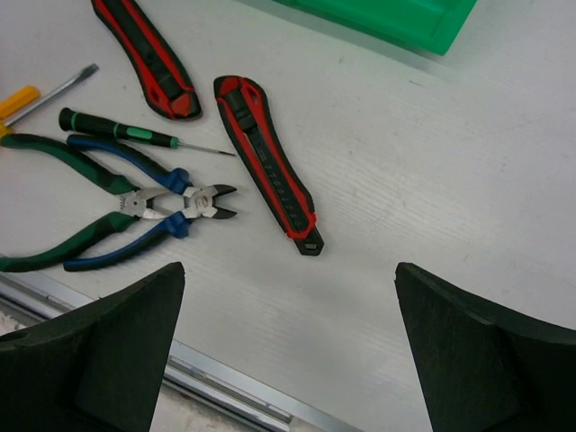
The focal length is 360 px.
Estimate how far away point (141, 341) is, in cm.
10.9
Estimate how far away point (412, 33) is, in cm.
25.6
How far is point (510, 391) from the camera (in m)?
0.072
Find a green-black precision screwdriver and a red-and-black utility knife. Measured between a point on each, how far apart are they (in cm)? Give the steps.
Green-black precision screwdriver: at (85, 123), depth: about 28.2 cm
Red-and-black utility knife: at (243, 101), depth: about 27.2 cm
Offset across the image: about 13.0 cm
Depth offset = 28.2 - 27.2 = 1.0 cm
Distance = sqrt(offset across the image^2 + depth offset^2) = sqrt(13.0^2 + 1.0^2) = 13.0 cm
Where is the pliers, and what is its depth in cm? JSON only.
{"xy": [137, 202], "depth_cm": 27.9}
